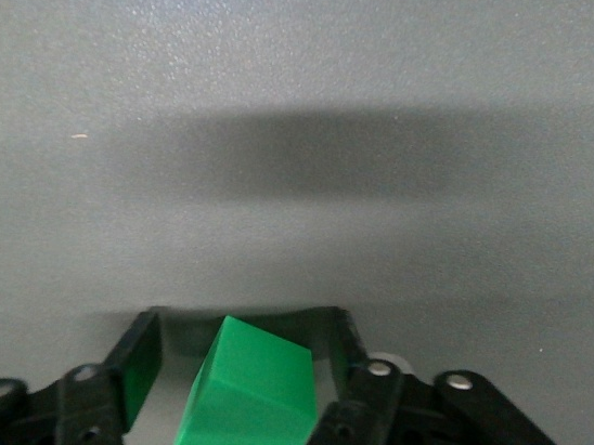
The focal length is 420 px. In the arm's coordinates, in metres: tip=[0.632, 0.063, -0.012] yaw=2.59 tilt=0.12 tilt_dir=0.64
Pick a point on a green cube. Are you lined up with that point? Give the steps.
Green cube: at (248, 395)
Where the gripper would land: (245, 348)
Error right in the picture ≈ 0.005 m
Error up in the picture ≈ 0.010 m (as if seen from straight overhead; perspective puts the point's pixel below the landing spot)
Picture right, in the arm's axes = (cos(yaw), sin(yaw)) = (cos(2.59), sin(2.59)) = (-0.852, 0.524)
Picture up, in the arm's axes = (-sin(yaw), cos(yaw)) = (-0.524, -0.852)
Move = error right × picture right + error up × picture up = 0.005 × (-0.852, 0.524) + 0.010 × (-0.524, -0.852) = (-0.010, -0.006) m
New position = tip + move = (0.632, 0.063) + (-0.010, -0.006) = (0.622, 0.057) m
Length of the move = √((-0.010)² + (-0.006)²) = 0.012 m
Lined up (within 0.02 m)? 0.012 < 0.02, so yes
